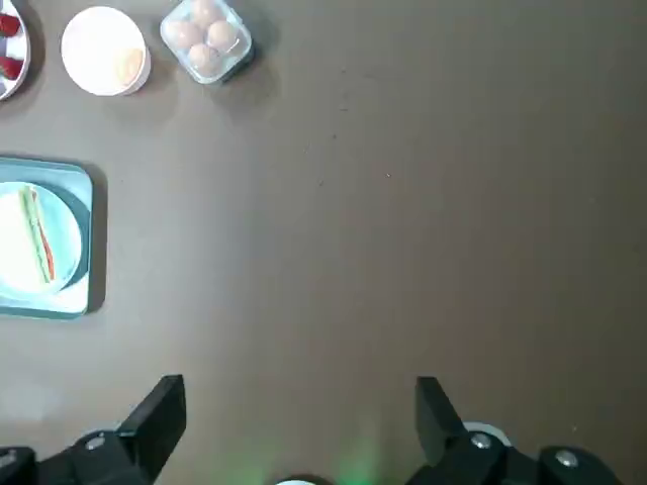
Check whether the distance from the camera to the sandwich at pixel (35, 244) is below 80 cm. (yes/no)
yes
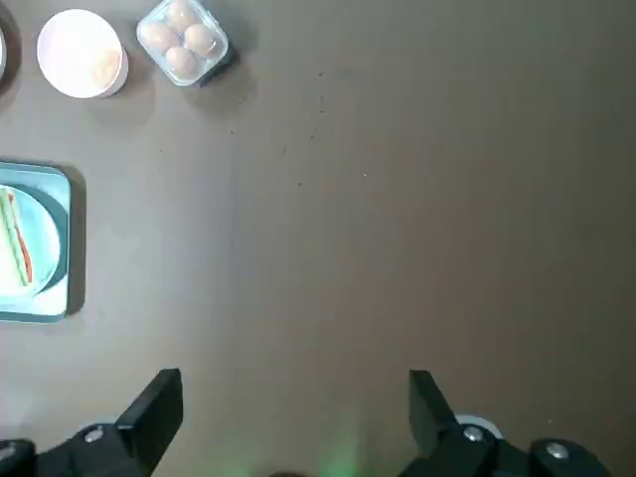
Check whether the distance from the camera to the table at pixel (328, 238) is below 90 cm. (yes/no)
yes
